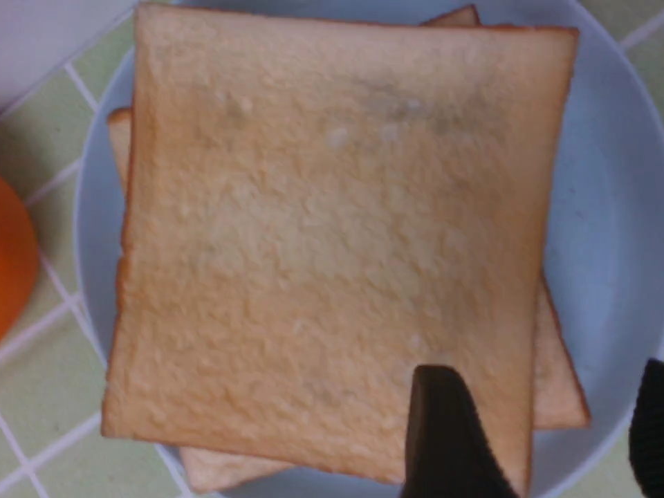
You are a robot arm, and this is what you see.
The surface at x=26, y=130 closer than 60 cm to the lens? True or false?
true
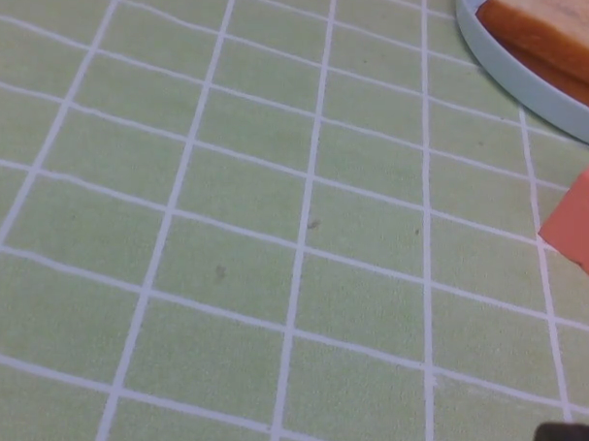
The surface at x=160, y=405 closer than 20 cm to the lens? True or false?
false
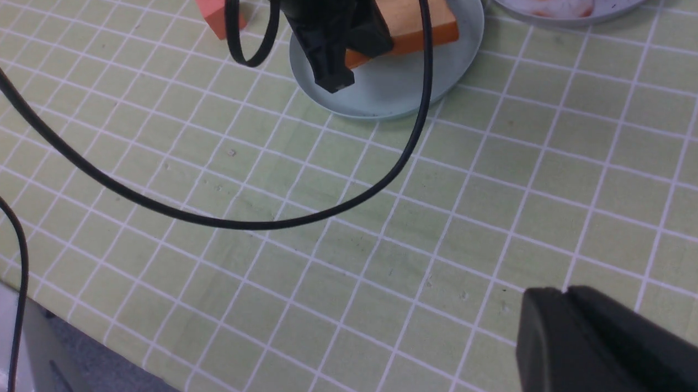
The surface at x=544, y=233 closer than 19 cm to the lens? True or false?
false
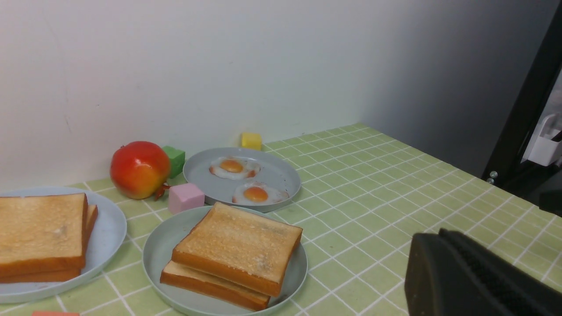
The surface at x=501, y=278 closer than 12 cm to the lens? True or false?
true
